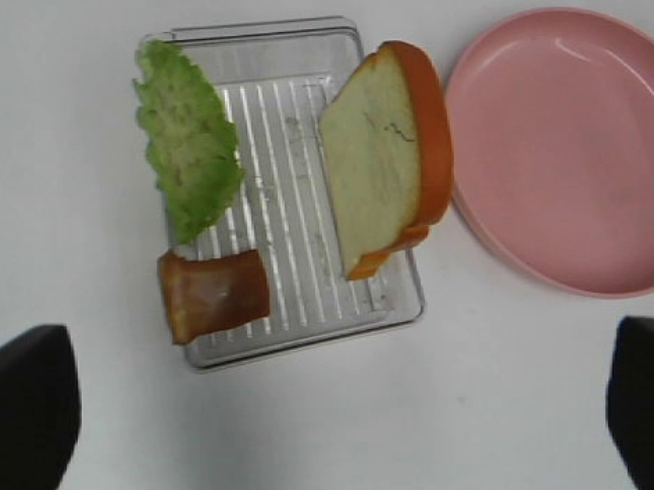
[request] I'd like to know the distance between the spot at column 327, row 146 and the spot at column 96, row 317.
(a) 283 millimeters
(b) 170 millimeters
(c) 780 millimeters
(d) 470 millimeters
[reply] b
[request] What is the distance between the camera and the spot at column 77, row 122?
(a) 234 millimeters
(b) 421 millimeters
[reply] b
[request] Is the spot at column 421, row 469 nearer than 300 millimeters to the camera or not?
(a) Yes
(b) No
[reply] b
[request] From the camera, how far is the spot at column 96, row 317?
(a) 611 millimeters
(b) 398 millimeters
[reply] b
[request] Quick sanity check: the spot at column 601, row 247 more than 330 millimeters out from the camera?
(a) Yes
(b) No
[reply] a
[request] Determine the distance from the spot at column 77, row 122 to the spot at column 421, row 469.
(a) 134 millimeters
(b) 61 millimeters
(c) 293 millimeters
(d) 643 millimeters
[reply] c
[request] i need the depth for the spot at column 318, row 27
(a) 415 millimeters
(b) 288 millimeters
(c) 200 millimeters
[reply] a
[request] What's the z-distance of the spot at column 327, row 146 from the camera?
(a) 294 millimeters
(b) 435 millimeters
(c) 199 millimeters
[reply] b
